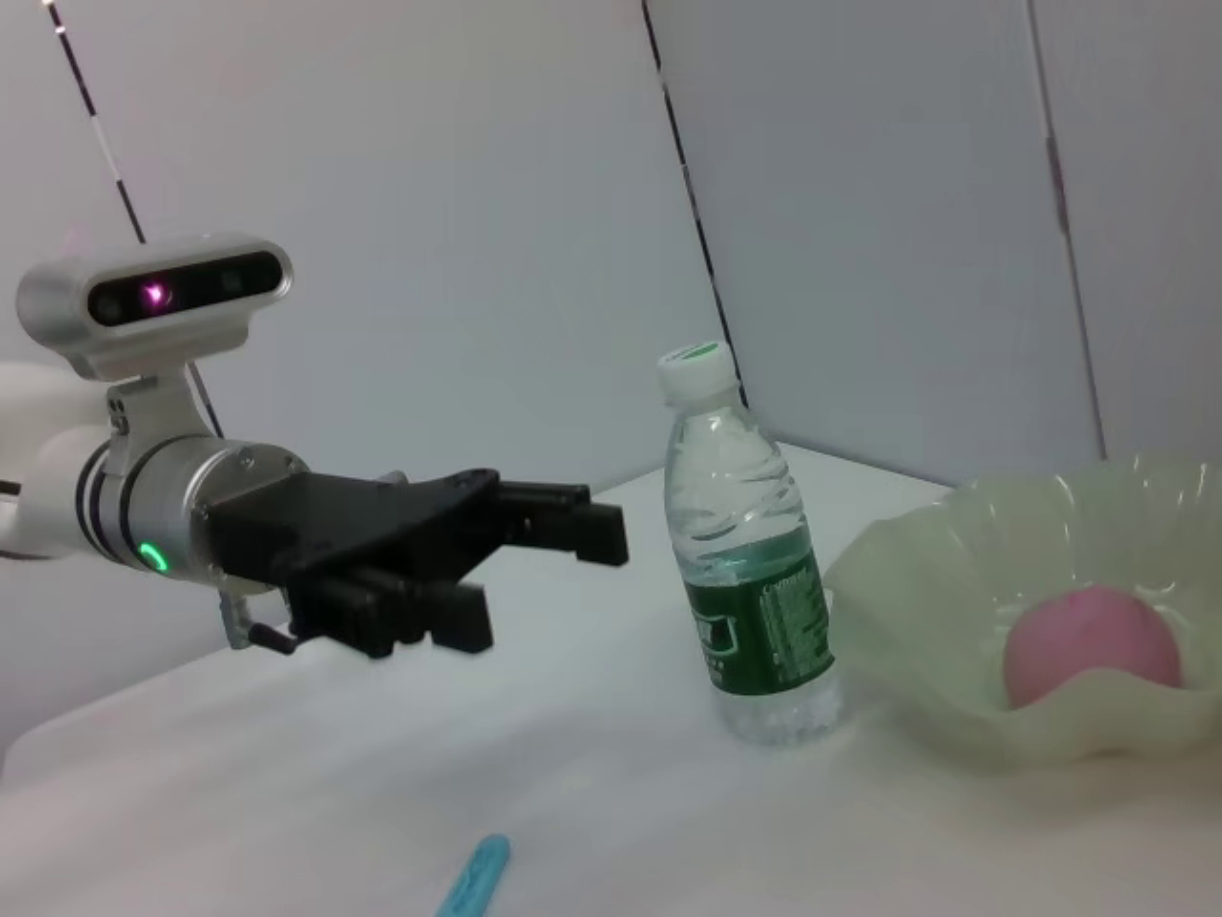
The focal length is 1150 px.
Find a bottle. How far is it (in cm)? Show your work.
Position in the image: (739, 535)
Edges: (694, 345), (789, 741)
Size in the image = √((789 - 694)² + (741 - 345)²) = 407 px
Physical size ≈ 17.7 cm
Depth = focal length × physical size / size in the image = 1150 × 17.7 / 407 = 50.0 cm
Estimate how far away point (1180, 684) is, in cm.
45.1
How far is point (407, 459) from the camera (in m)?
0.867
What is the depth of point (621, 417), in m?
0.931
